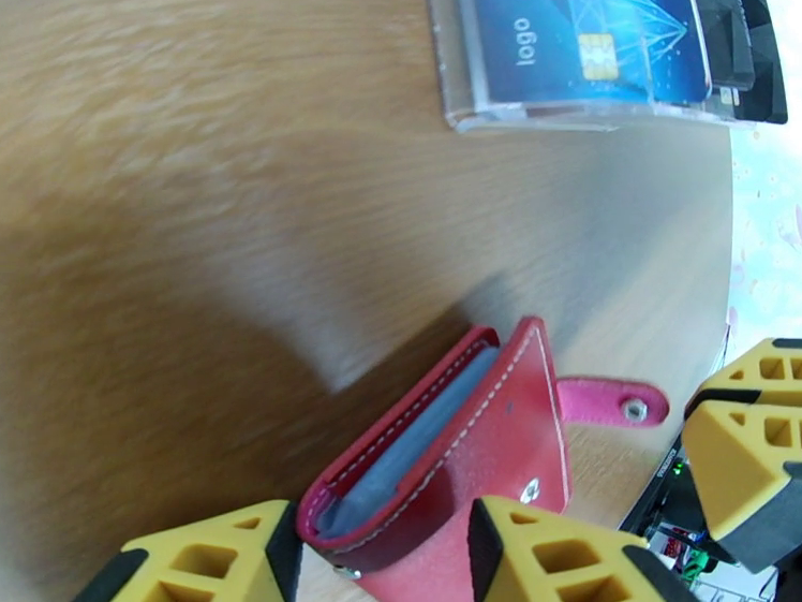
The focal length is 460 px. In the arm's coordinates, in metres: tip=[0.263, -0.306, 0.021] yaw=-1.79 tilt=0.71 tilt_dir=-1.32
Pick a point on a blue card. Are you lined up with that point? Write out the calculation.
Blue card: pixel (582, 25)
Where the gripper would land if it went straight down: (402, 510)
Offset right in the picture ≈ 0.035 m
Offset up in the picture ≈ 0.105 m
Picture right, in the arm's axes = (cos(yaw), sin(yaw)) = (cos(-1.79), sin(-1.79)) = (-0.217, -0.976)
Picture up, in the arm's axes = (-sin(yaw), cos(yaw)) = (0.976, -0.217)
Move = offset right × picture right + offset up × picture up = 0.035 × (-0.217, -0.976) + 0.105 × (0.976, -0.217) = (0.095, -0.057) m
New position = tip + move = (0.263, -0.306) + (0.095, -0.057) = (0.358, -0.363) m
Distance to move = √(0.095² + (-0.057)²) = 0.111 m
Lined up (within 0.02 m)? 0.111 ≥ 0.02, so no
